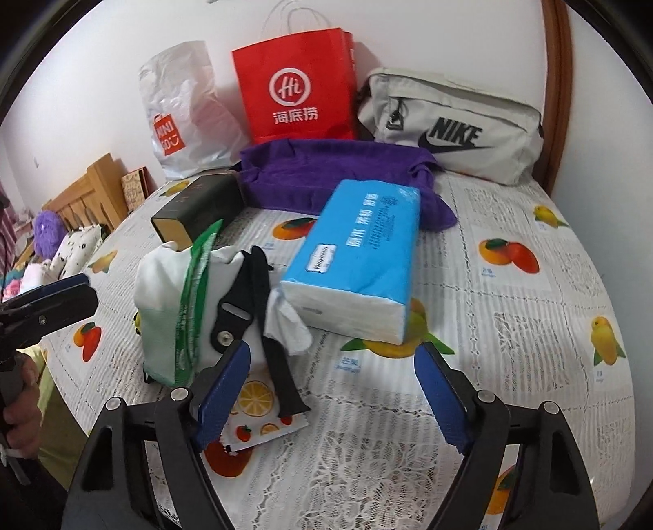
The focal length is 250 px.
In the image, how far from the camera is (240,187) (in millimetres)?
333

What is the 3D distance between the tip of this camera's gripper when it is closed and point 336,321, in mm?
58

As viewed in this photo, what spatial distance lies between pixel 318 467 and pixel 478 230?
0.992 feet

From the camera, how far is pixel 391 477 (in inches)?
4.65

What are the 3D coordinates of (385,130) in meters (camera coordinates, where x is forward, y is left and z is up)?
(0.398, -0.099, 0.269)

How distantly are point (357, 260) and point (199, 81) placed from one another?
0.51 meters

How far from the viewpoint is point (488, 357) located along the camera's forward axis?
0.546 ft

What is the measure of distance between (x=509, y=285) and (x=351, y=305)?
17.5 centimetres

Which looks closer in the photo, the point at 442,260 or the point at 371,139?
the point at 442,260

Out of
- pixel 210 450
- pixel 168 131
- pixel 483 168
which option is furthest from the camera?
pixel 168 131

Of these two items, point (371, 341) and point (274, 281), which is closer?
point (371, 341)

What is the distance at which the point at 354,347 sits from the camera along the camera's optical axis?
190mm

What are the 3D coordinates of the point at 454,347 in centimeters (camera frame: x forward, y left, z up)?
(17.9, -9.8, -5.6)

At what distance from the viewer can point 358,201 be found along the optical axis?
22.6cm

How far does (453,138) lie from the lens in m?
0.35

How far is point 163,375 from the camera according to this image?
6.02 inches

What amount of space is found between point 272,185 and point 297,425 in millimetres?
292

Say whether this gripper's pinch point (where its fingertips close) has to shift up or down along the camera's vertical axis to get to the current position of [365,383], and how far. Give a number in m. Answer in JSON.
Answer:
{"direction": "down", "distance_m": 0.040}

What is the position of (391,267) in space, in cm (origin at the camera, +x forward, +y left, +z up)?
(16.8, -4.0, 0.7)

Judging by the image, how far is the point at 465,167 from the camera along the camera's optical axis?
0.38 meters

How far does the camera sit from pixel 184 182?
49.2 cm

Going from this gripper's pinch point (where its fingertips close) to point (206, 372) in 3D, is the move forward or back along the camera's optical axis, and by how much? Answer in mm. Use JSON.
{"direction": "back", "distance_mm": 44}

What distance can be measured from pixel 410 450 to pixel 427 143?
1.444 feet

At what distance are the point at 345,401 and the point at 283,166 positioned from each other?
0.42 metres

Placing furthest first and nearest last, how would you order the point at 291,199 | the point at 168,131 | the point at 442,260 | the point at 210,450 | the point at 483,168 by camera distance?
the point at 168,131
the point at 483,168
the point at 291,199
the point at 442,260
the point at 210,450

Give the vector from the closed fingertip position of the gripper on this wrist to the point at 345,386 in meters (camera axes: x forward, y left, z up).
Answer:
(0.039, -0.008, -0.042)

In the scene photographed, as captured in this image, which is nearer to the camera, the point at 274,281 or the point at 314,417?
the point at 314,417
